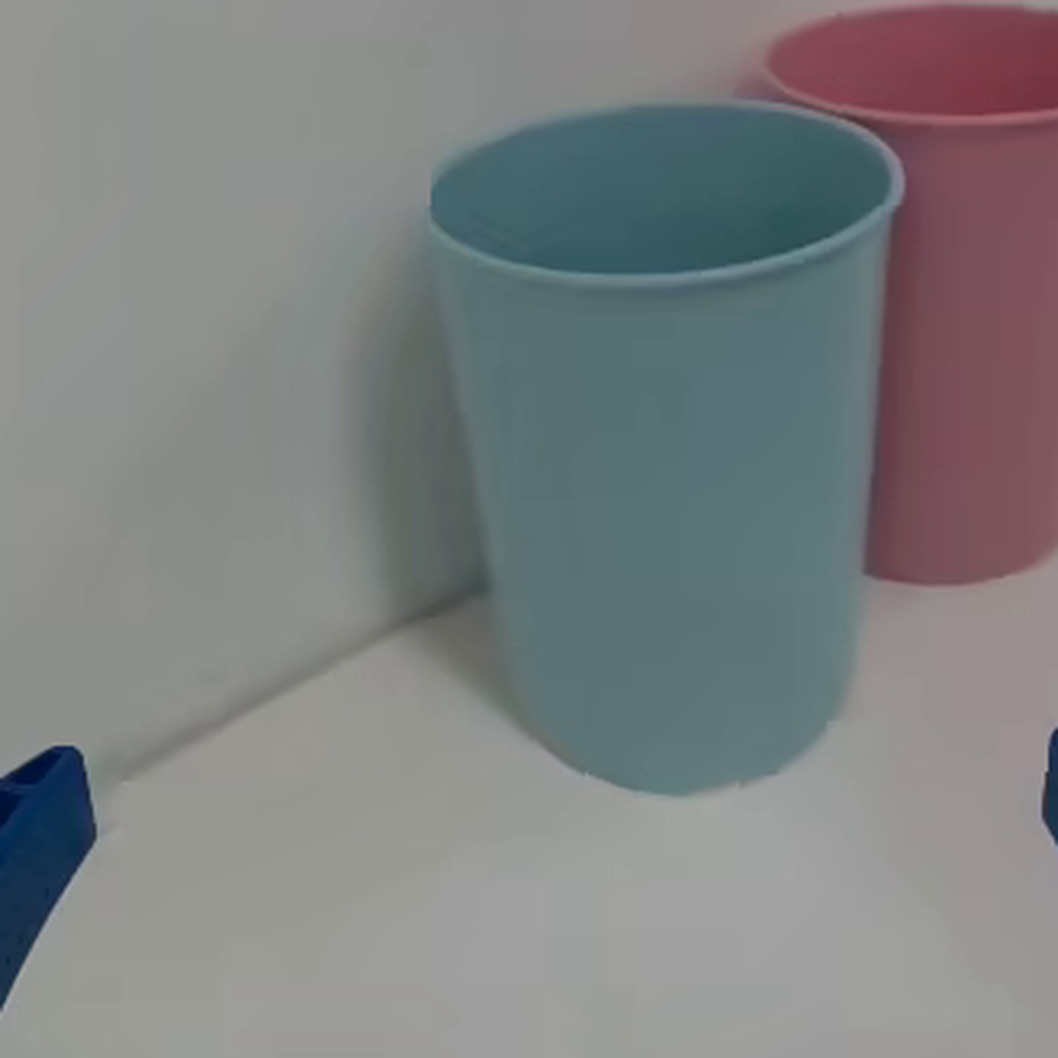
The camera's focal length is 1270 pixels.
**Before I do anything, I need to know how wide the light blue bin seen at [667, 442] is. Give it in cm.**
14.0 cm

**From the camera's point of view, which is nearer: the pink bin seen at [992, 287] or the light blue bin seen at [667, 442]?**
the light blue bin

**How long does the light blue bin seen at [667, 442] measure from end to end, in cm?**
26.7 cm

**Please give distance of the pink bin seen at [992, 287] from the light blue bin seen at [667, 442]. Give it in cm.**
17.7 cm

